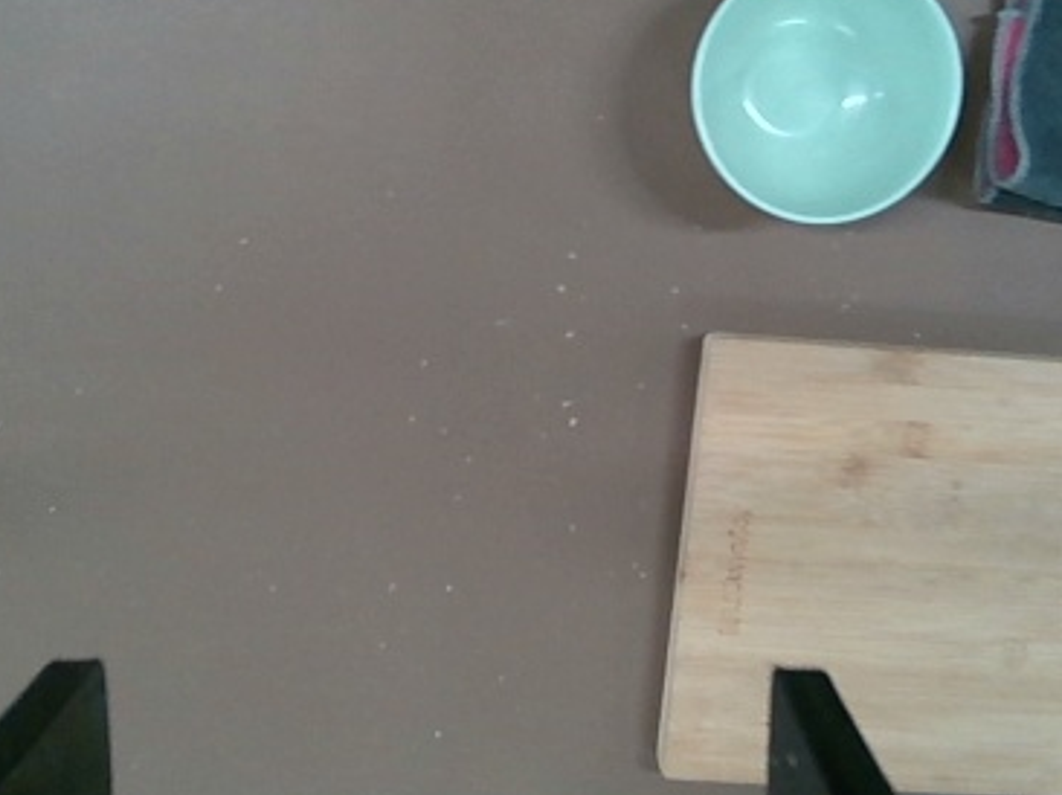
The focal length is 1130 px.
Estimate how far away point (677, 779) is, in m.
0.592
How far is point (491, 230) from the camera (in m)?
0.557
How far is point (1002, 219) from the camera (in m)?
0.563
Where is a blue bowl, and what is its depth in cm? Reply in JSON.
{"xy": [828, 62], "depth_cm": 53.1}
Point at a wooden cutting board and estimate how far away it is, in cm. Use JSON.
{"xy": [912, 529], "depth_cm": 57.3}
